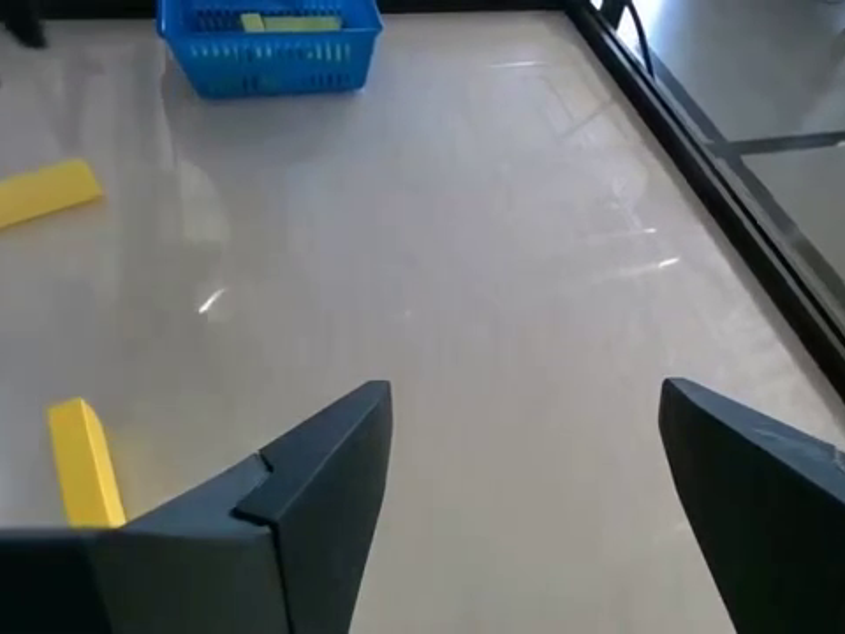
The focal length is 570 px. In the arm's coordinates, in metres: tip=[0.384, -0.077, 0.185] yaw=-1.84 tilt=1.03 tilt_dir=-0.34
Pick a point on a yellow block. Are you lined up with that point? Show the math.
Yellow block: pixel (9, 201)
Where the gripper would land, going straight down: (458, 609)
Offset right in the image ≈ -0.276 m
Offset up in the image ≈ 0.206 m
Image right, in the arm's axes = (cos(yaw), sin(yaw)) = (cos(-1.84), sin(-1.84)) = (-0.266, -0.964)
Image up, in the arm's axes = (-sin(yaw), cos(yaw)) = (0.964, -0.266)
Move = offset right × image right + offset up × image up = -0.276 × (-0.266, -0.964) + 0.206 × (0.964, -0.266) = (0.272, 0.211) m
Goal = tip + move = (0.384, -0.077) + (0.272, 0.211) = (0.656, 0.134) m
Distance to move = √(0.272² + 0.211²) = 0.344 m
Lined up (within 0.02 m)? 0.344 ≥ 0.02, so no
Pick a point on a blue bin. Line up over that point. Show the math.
Blue bin: pixel (236, 62)
Where the gripper would land, going straight down: (458, 609)
Offset right in the image ≈ -0.174 m
Offset up in the image ≈ 0.338 m
Image right, in the arm's axes = (cos(yaw), sin(yaw)) = (cos(-1.84), sin(-1.84)) = (-0.266, -0.964)
Image up, in the arm's axes = (-sin(yaw), cos(yaw)) = (0.964, -0.266)
Move = offset right × image right + offset up × image up = -0.174 × (-0.266, -0.964) + 0.338 × (0.964, -0.266) = (0.372, 0.078) m
Goal = tip + move = (0.384, -0.077) + (0.372, 0.078) = (0.756, 0.001) m
Distance to move = √(0.372² + 0.078²) = 0.380 m
Already lined up (within 0.02 m)? 0.380 ≥ 0.02, so no
